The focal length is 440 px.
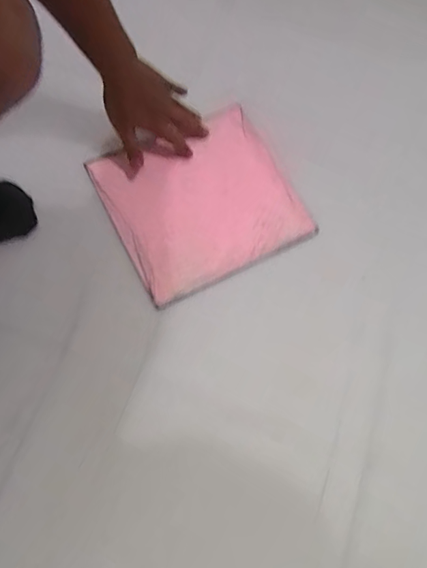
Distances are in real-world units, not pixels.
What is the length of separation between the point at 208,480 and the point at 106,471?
116 millimetres

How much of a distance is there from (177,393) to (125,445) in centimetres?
8.3

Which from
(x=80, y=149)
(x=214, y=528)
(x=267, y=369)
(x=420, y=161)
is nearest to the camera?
(x=214, y=528)

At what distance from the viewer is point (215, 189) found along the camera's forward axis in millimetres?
620

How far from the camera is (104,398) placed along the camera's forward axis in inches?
20.61

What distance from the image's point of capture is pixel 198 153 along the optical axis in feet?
2.119

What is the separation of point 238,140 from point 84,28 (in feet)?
0.894

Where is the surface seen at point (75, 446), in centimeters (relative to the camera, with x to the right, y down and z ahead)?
(-15.8, 18.6, 50.2)

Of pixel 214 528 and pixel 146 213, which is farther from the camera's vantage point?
pixel 146 213

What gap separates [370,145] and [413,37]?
9.28 inches

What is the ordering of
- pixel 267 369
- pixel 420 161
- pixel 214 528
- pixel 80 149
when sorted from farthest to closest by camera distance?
pixel 420 161 > pixel 80 149 > pixel 267 369 > pixel 214 528

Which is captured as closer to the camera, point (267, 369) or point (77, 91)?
point (267, 369)

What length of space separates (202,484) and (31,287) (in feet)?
1.056

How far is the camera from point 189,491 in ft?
1.614

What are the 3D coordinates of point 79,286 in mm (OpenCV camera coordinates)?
(-173, 3, 567)

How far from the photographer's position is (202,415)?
52.4cm

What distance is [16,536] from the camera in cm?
47.2

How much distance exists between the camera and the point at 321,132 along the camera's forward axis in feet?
3.716

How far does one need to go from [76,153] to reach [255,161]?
257 millimetres

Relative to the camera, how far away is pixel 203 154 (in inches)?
25.40

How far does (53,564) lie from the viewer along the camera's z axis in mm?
467

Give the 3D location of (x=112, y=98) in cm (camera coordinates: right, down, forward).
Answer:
(-12.3, -22.6, 53.4)

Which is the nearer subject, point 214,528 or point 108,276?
point 214,528
